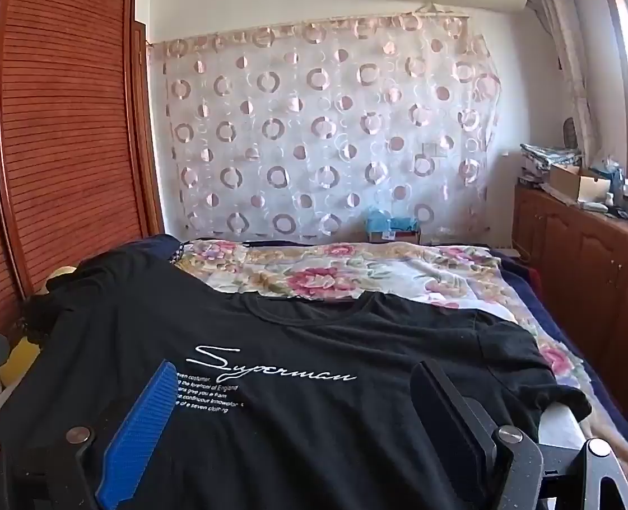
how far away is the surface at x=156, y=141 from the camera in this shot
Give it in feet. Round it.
roughly 7 ft

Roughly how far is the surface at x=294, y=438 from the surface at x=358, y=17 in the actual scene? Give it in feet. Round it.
roughly 7 ft

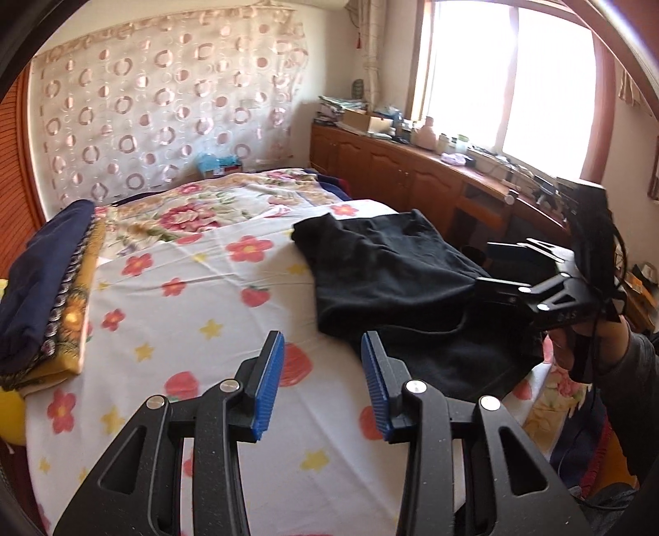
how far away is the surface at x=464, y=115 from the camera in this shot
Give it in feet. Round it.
roughly 4 ft

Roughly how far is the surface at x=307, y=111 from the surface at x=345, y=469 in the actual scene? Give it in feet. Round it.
roughly 8 ft

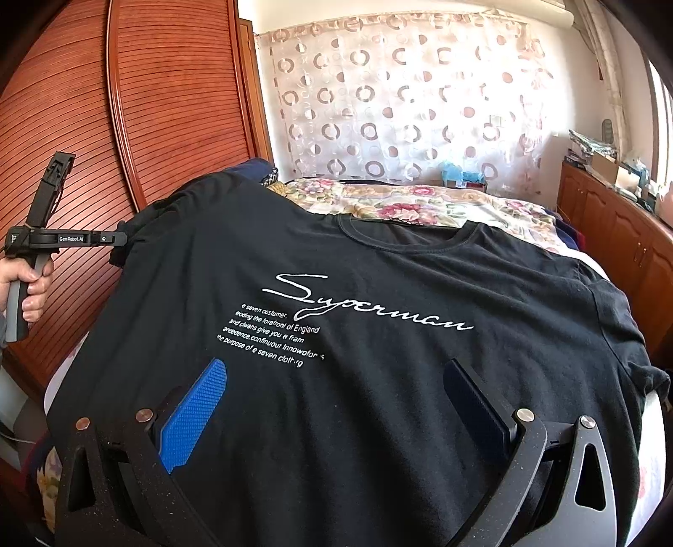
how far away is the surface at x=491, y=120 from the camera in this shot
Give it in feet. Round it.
roughly 4 ft

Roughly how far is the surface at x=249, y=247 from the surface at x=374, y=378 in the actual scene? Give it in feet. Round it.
roughly 1 ft

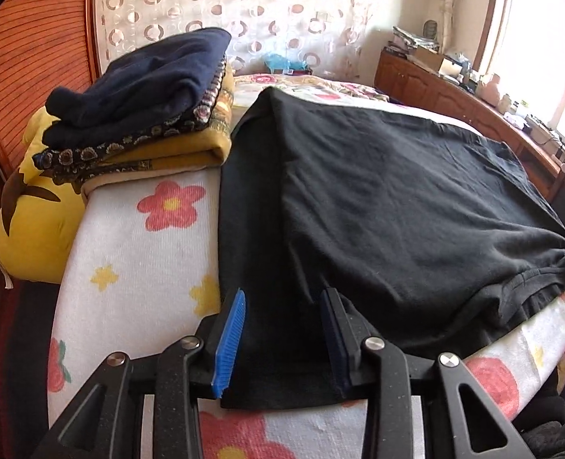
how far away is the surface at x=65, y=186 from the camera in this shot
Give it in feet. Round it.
roughly 1 ft

